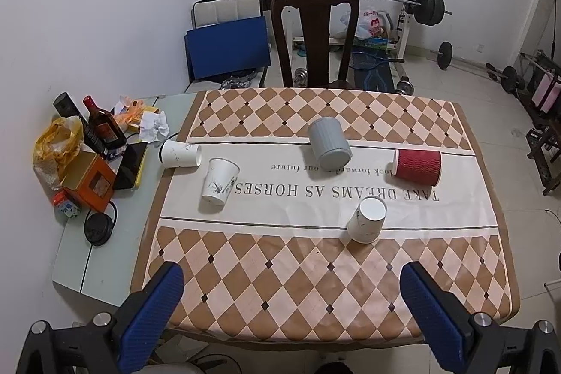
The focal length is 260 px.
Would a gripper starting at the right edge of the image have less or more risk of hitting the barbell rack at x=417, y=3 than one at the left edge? more
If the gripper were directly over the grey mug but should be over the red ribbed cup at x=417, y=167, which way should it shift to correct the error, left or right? right
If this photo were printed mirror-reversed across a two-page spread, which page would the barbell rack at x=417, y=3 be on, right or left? left
